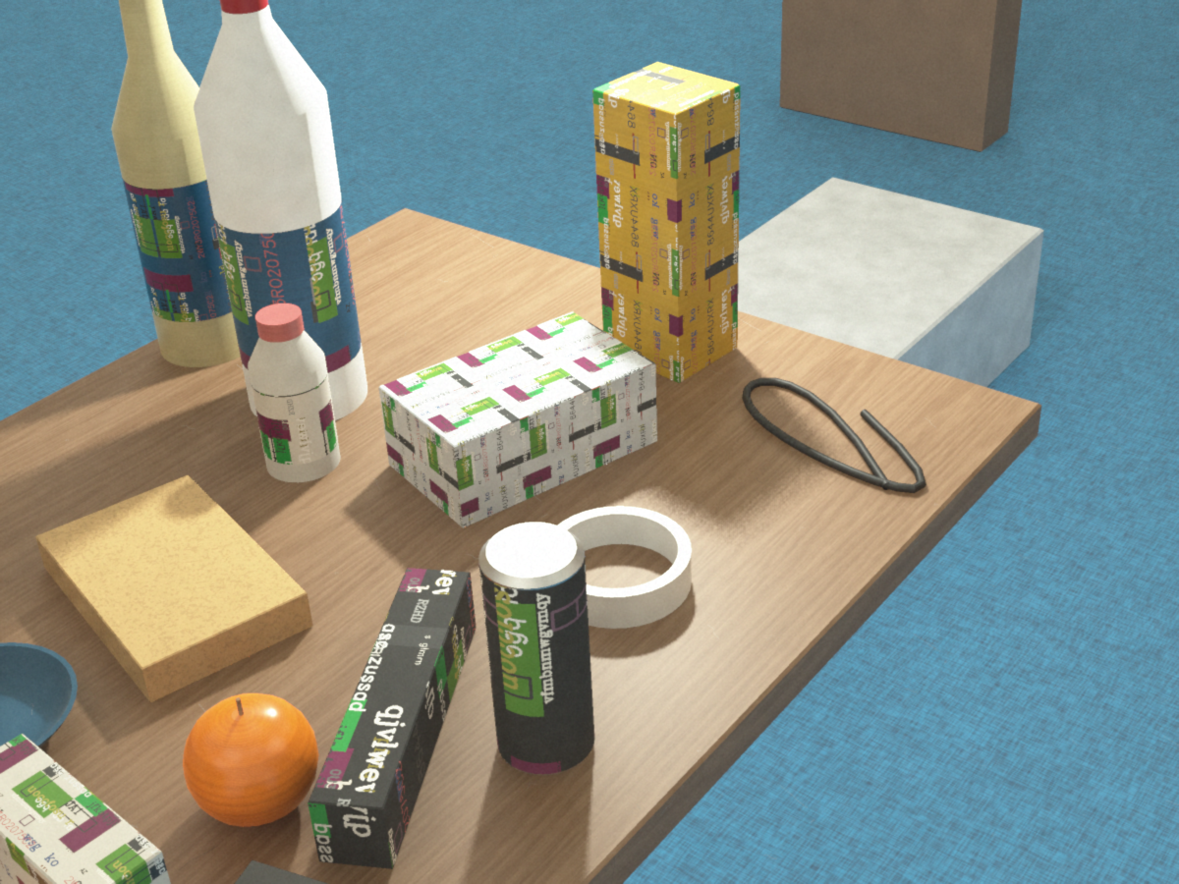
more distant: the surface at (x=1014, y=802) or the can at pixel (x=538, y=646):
The surface at (x=1014, y=802)
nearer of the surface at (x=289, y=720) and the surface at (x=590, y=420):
The surface at (x=289, y=720)
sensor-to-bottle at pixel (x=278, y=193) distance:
103.8cm
